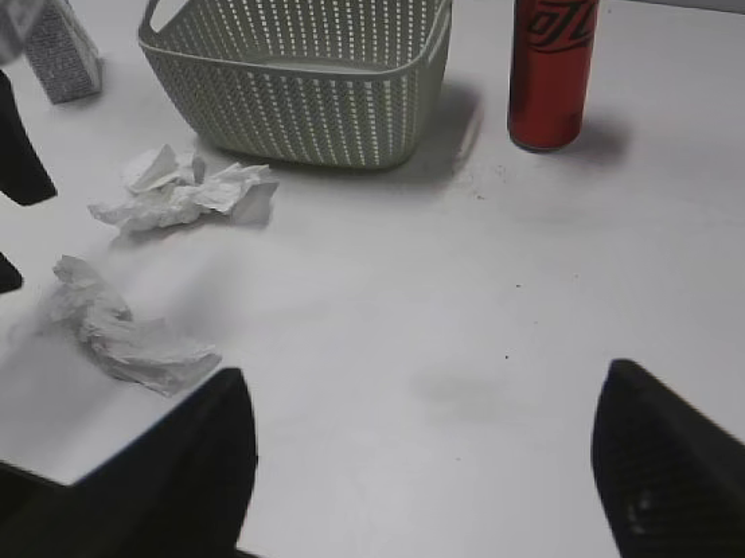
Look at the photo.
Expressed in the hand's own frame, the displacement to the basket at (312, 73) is 0.061 m to the left, 0.024 m up and 0.305 m forward.
